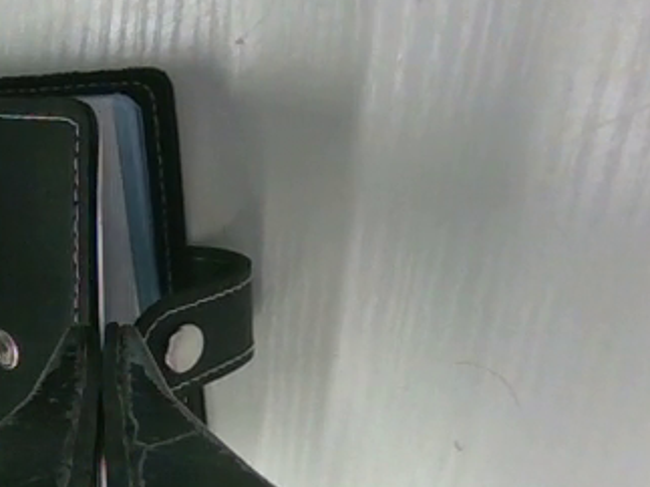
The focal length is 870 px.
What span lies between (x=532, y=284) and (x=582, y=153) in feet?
0.091

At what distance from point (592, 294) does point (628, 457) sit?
0.121ft

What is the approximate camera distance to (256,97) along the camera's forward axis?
18.4 cm

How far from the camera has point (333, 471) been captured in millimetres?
212

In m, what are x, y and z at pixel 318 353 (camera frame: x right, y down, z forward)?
(-0.002, 0.025, 0.202)

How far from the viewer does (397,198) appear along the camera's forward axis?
0.186m

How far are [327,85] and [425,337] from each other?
5.8 cm

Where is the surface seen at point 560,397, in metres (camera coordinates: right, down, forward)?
(0.046, 0.032, 0.195)

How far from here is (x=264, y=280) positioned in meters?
0.198

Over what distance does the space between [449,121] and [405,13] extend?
0.074 feet

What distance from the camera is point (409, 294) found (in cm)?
19.3

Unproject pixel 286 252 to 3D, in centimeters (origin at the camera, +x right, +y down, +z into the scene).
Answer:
(-0.9, 0.2, 19.5)

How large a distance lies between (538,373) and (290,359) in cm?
5.1

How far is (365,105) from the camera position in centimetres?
18.1

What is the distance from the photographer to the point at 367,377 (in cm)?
20.2

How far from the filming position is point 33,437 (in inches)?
3.53

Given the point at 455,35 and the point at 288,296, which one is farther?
the point at 288,296

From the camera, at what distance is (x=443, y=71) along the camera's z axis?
177 millimetres

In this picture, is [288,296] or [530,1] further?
[288,296]

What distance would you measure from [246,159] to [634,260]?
0.253 ft
